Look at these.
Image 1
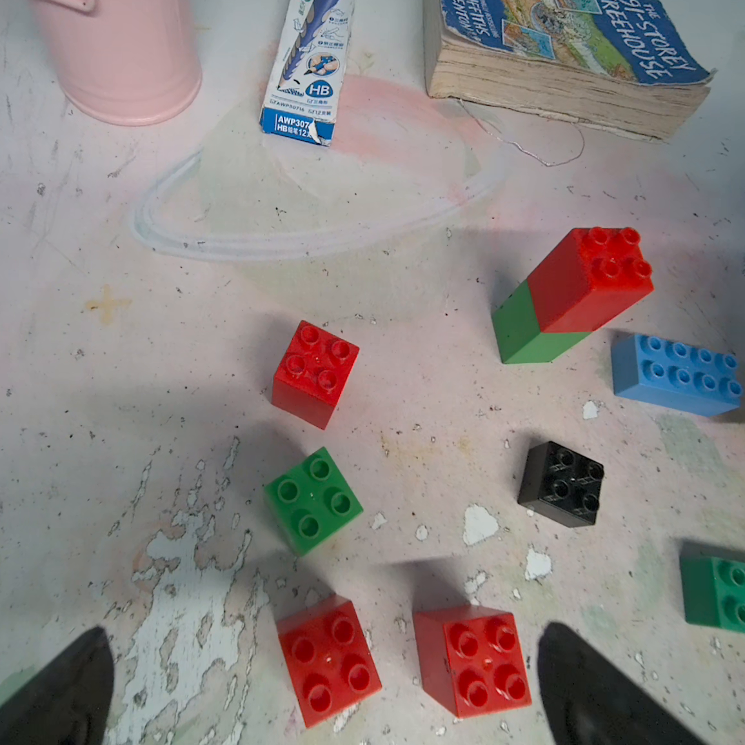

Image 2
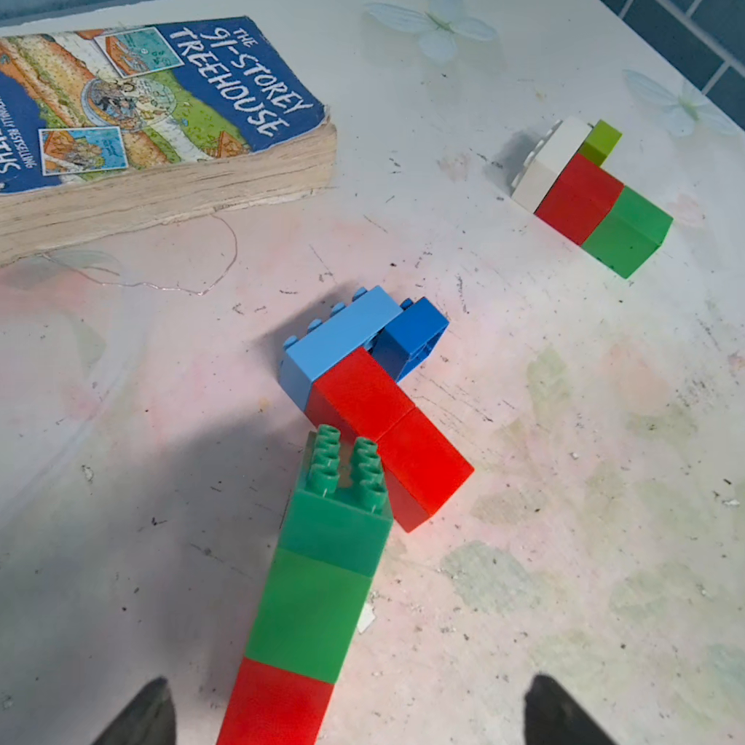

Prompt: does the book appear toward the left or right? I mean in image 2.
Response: left

